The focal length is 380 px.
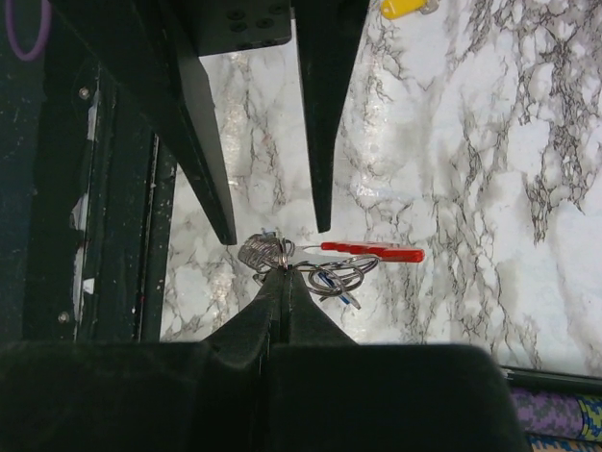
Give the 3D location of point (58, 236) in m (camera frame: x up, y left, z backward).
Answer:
(-0.011, 0.259, -0.400)

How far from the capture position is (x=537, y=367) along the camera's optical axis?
377 millimetres

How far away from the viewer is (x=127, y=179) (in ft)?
1.314

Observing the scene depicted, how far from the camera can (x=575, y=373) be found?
37.4 cm

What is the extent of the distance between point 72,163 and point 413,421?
45.6cm

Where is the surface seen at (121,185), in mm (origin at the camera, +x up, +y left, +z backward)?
(43, 191, -401)

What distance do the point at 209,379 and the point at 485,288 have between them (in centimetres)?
39.5

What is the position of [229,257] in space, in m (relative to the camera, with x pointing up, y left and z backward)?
(-0.032, 0.074, -0.393)

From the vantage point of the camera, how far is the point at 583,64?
37.8cm

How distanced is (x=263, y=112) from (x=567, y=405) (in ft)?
1.311

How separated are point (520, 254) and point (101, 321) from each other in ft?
1.451

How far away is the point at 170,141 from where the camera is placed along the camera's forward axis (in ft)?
0.385

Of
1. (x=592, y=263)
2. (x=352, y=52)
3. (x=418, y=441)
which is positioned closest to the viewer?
(x=418, y=441)

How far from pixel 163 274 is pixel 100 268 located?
2.66 inches

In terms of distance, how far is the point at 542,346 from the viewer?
14.82 inches

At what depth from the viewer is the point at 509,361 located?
0.378 metres

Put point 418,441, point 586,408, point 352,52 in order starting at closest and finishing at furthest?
point 418,441, point 352,52, point 586,408

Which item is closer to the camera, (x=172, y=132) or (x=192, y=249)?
(x=172, y=132)

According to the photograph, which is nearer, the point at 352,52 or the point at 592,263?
the point at 352,52

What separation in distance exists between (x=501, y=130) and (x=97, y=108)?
42.2cm

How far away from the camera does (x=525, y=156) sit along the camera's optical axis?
0.380 metres

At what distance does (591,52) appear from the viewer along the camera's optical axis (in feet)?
1.240
